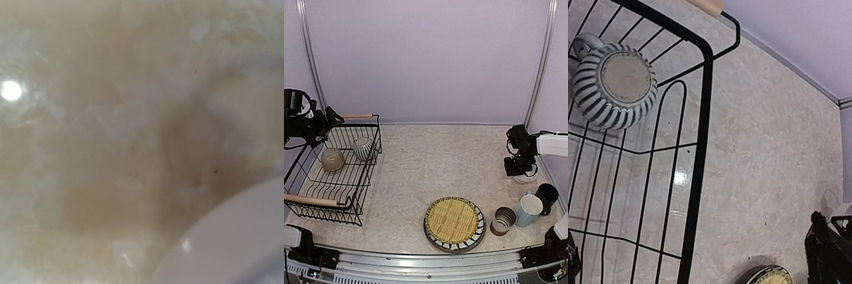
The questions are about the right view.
Question: Distance, please: fingertips to the pot @ <615, 88>.
Answer: 21.1 cm

